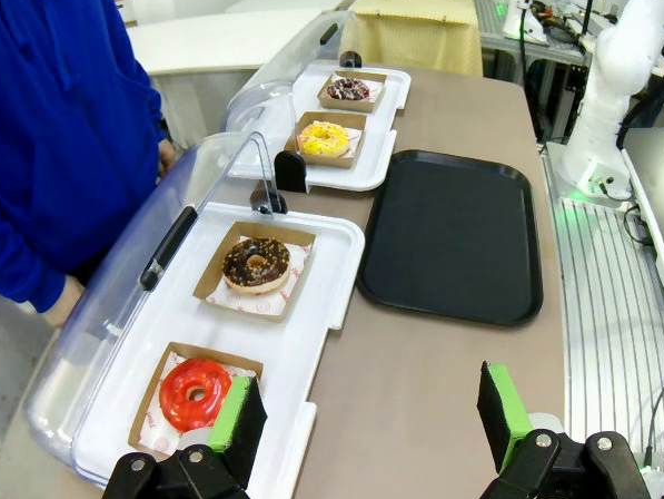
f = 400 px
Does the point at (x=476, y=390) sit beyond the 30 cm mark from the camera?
Yes.
